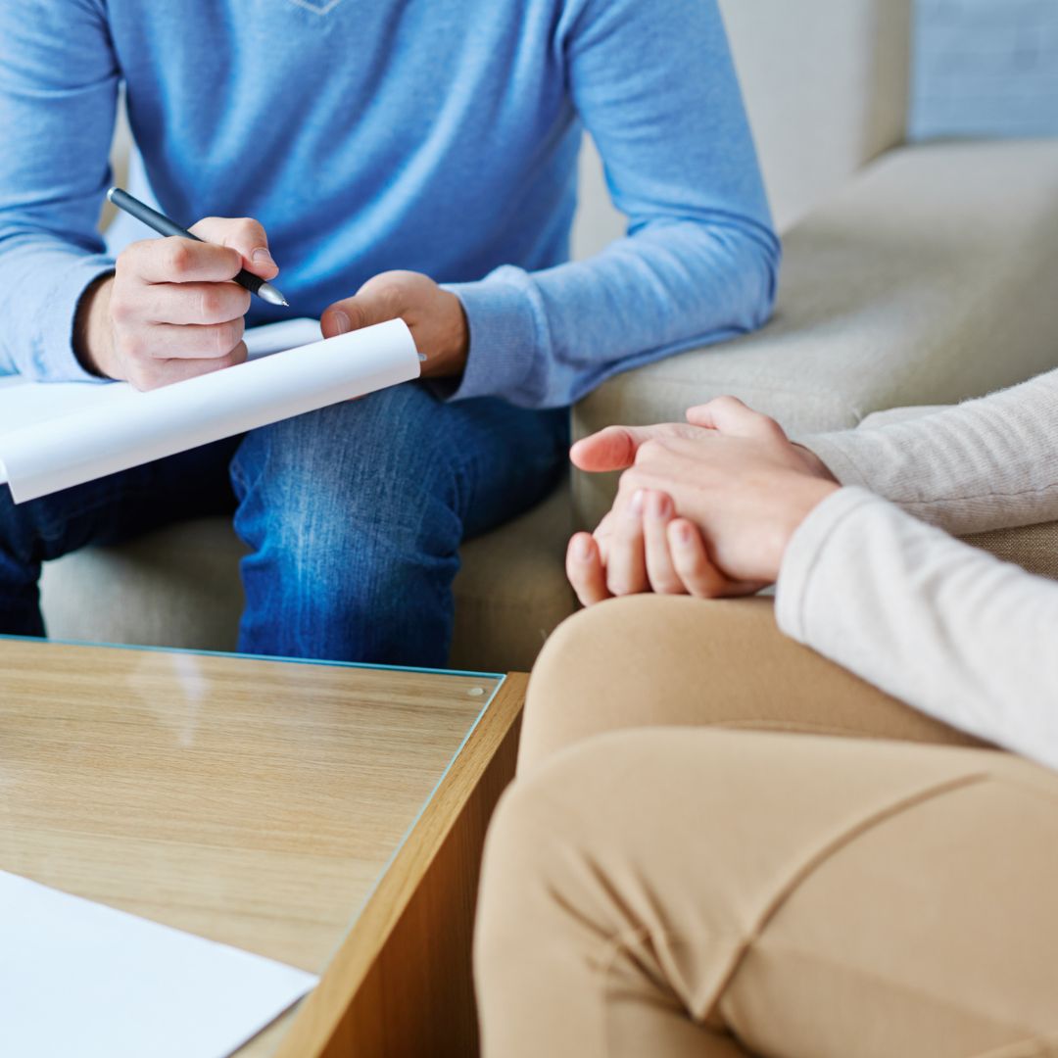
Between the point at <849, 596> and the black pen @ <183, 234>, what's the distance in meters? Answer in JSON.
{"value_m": 0.517}
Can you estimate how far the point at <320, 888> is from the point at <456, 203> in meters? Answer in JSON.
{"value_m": 0.642}
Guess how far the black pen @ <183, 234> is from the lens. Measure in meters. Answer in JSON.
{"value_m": 1.177}
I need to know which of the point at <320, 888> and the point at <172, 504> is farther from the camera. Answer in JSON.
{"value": "point at <172, 504>"}
